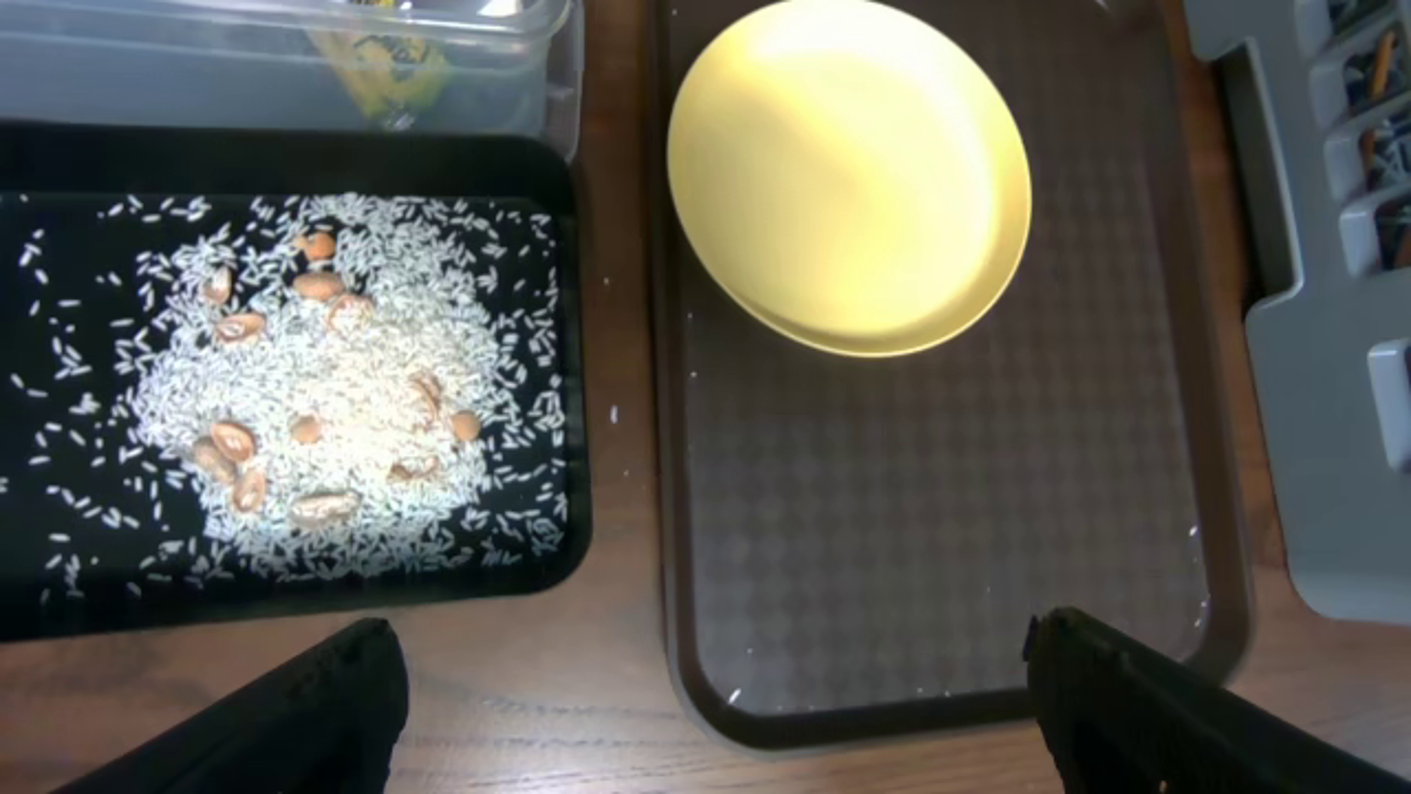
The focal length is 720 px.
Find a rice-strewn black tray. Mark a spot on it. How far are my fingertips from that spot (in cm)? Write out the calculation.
Where the fingertips would meet: at (704, 651), depth ≈ 9.5 cm
Rice-strewn black tray: at (76, 168), depth ≈ 28.2 cm
Ahead = object depth - fingertip depth = 28.2 - 9.5 = 18.7 cm
Right of the fingertips ≈ -25.2 cm
Down from the fingertips ≈ -12.5 cm
Distance = sqrt(ahead^2 + right^2 + down^2) = sqrt(18.7^2 + (-25.2)^2 + (-12.5)^2) = 33.8 cm
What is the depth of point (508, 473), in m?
0.309
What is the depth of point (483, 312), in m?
0.318
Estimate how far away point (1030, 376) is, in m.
0.367
